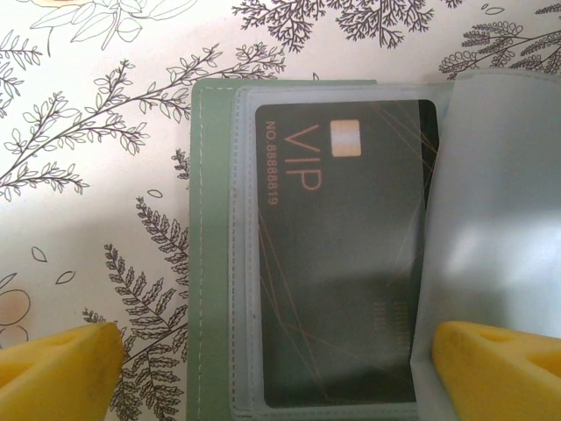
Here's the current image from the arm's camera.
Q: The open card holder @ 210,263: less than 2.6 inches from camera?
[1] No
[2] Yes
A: 1
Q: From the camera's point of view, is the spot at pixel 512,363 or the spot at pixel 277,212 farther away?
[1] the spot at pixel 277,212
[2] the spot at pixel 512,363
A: 1
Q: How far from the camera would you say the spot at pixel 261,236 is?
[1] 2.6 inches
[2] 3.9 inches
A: 2
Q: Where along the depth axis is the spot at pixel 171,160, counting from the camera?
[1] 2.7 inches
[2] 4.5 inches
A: 2
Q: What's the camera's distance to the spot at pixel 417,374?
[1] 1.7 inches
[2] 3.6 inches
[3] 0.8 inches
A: 2
